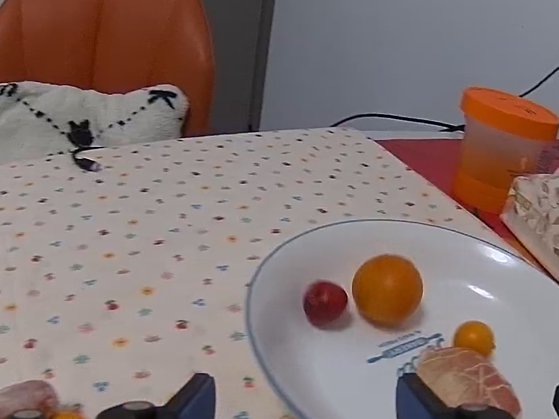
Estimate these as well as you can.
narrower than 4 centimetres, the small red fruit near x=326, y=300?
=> Yep.
